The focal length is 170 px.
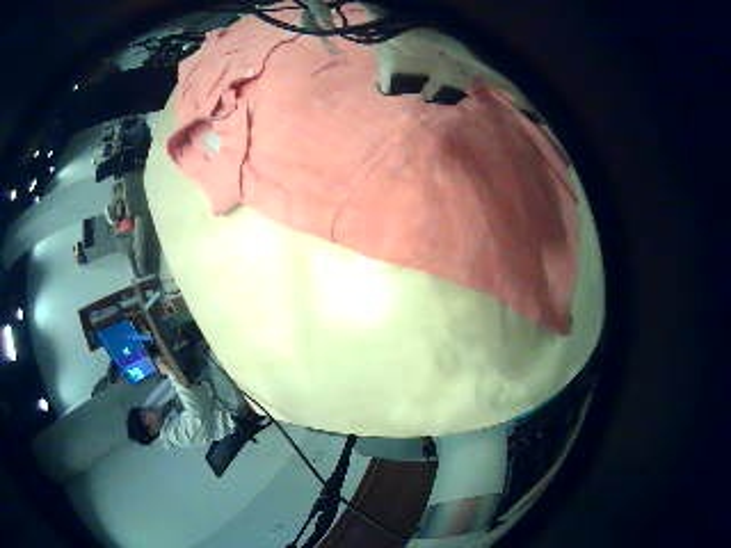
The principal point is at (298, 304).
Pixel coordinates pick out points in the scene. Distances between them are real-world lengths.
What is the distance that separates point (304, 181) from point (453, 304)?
0.430 feet

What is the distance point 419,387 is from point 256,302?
183 mm

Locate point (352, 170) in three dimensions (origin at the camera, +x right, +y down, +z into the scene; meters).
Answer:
(0.033, -0.083, 0.085)

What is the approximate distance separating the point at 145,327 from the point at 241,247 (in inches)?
54.62

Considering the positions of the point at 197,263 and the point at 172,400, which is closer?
the point at 197,263

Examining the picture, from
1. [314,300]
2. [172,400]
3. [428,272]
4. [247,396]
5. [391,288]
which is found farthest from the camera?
[172,400]

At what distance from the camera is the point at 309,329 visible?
0.163 metres

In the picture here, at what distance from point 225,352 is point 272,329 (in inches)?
7.32

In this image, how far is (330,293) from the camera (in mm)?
134

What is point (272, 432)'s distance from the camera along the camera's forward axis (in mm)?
1748

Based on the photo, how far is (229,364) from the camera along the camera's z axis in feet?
1.087

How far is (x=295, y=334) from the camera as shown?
0.176 m

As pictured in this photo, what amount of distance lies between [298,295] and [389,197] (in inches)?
4.13

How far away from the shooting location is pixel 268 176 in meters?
0.120

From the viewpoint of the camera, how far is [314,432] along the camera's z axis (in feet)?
5.382

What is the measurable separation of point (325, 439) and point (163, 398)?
1.561m

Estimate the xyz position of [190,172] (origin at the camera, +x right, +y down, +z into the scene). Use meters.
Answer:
(-0.145, -0.177, 0.167)

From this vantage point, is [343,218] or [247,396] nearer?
[343,218]

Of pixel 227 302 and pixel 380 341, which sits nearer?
pixel 380 341

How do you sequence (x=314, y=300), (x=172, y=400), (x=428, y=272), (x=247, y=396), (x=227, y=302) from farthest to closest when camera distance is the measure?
(x=172, y=400)
(x=247, y=396)
(x=227, y=302)
(x=314, y=300)
(x=428, y=272)

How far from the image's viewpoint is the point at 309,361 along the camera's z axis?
0.182 metres

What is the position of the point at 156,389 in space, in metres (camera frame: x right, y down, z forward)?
(-0.972, 0.585, 0.868)

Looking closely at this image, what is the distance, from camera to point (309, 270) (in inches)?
5.39
